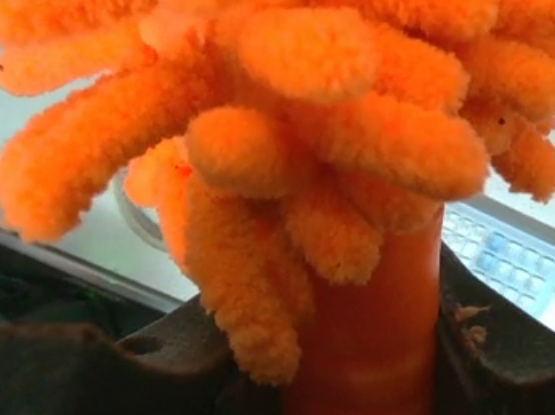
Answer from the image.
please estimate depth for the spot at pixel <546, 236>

14.3 inches

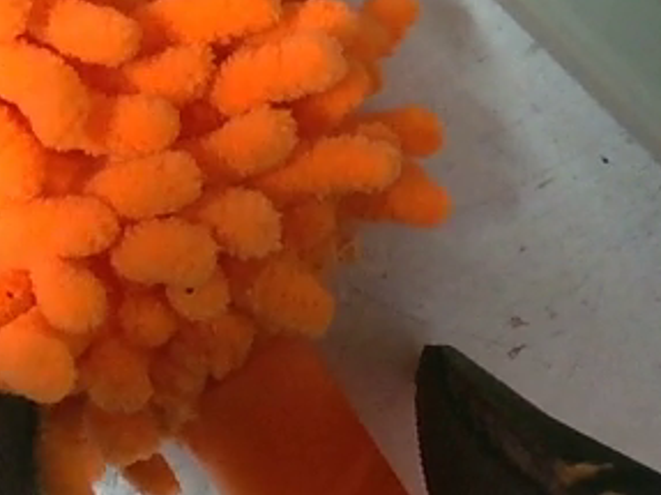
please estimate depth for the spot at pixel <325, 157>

4.3 inches

